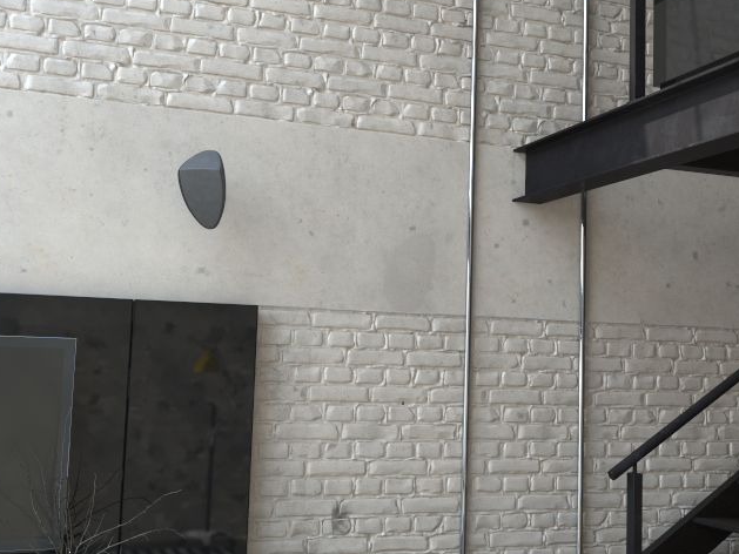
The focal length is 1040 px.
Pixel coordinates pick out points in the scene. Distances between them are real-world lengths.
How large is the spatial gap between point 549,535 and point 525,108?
1.95m

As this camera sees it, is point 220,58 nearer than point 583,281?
Yes

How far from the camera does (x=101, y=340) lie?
4.01 meters

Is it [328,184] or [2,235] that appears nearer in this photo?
[2,235]

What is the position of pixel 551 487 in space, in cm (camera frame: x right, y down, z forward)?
(82, 95, 467)

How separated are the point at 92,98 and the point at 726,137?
7.94ft

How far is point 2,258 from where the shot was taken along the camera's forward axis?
4.00 m

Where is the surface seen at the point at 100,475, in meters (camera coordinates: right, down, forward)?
(-1.00, 0.74, 3.97)

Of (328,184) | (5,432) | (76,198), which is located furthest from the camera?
(328,184)

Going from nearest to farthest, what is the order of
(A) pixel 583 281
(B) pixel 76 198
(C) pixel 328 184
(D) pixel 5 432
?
1. (D) pixel 5 432
2. (B) pixel 76 198
3. (C) pixel 328 184
4. (A) pixel 583 281

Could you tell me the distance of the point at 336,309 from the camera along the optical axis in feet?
14.4

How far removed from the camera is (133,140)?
13.7 feet

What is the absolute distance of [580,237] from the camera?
477cm

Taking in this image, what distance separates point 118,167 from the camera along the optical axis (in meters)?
4.16

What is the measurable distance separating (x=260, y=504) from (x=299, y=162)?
141cm

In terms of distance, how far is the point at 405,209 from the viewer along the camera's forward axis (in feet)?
14.9

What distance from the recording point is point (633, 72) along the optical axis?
12.5 ft

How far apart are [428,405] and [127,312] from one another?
134 cm

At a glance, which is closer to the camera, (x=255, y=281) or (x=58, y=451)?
(x=58, y=451)

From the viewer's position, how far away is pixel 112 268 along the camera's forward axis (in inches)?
162

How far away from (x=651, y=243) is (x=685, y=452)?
1012 millimetres

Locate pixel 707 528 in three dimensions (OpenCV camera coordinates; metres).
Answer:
(1.53, 1.14, 4.65)

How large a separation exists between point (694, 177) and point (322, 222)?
6.31 feet
